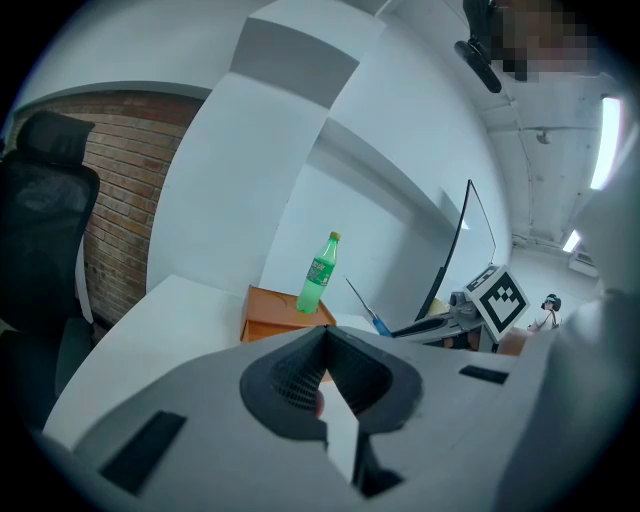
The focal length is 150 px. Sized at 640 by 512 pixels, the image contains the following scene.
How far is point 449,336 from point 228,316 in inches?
17.94

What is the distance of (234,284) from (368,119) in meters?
0.81

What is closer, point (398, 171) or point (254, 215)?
point (254, 215)

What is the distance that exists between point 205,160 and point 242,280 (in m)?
0.39

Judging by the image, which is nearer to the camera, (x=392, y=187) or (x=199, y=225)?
(x=199, y=225)

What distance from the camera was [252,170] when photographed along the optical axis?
39.4cm

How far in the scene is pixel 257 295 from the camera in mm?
385

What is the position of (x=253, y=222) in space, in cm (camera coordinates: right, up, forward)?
(-20.6, 9.7, 43.1)

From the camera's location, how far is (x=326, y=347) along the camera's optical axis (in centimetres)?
10.2

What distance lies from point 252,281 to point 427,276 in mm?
1264

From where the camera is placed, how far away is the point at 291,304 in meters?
0.42

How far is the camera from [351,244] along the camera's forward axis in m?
0.77

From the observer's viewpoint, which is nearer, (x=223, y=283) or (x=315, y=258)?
(x=315, y=258)

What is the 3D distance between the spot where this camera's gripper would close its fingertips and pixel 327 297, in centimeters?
71.7

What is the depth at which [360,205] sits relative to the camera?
2.384ft

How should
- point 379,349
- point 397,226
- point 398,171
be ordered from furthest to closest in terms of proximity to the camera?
1. point 397,226
2. point 398,171
3. point 379,349

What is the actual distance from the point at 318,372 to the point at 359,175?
782mm

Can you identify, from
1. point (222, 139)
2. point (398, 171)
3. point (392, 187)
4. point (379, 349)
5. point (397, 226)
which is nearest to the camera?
point (379, 349)

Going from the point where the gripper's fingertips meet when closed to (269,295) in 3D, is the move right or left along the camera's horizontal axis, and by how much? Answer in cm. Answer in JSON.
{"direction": "left", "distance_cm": 15.8}

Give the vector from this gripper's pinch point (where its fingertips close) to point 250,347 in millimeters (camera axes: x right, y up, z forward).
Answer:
(-51, -3, -32)

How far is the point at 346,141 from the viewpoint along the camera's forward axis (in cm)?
54.8

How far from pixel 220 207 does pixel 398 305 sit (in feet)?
4.04

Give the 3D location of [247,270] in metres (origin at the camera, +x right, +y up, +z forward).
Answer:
(-0.238, -0.053, 0.457)

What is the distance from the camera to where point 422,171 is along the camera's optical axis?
2.084 ft

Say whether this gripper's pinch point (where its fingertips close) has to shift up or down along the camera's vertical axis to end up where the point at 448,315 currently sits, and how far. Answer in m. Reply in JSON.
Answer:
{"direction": "down", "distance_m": 0.040}

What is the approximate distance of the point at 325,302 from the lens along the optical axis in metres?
0.81

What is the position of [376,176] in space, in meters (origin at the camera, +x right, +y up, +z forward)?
(0.290, 0.409, 0.716)
